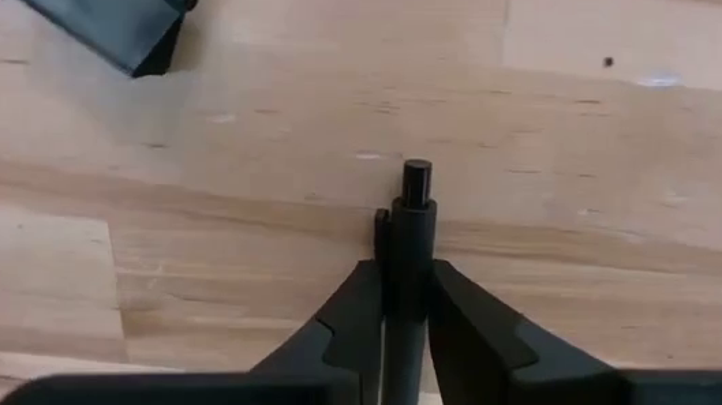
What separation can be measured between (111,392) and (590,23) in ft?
0.319

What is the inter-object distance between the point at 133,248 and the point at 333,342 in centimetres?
6.9

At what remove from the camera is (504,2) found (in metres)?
0.086

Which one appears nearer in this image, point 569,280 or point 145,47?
point 145,47

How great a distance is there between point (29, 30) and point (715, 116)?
0.146 metres

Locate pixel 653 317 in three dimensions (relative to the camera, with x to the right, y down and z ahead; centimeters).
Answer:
(7.4, 2.9, 11.0)

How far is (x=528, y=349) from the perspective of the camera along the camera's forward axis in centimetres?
6.3

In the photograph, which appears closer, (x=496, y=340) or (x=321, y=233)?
(x=496, y=340)

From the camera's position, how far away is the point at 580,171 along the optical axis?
9.7cm

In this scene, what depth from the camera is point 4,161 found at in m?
0.103

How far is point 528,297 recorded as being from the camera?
0.360ft

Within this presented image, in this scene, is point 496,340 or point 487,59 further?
point 487,59

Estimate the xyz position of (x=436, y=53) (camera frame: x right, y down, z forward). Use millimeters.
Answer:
(15, -30, 90)

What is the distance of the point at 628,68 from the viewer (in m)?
0.089

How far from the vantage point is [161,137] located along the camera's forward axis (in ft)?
0.325

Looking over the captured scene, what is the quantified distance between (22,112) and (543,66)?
0.114 metres

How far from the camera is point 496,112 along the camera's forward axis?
0.094m

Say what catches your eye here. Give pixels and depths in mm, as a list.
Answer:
- dark pen (404, 250): 98 mm
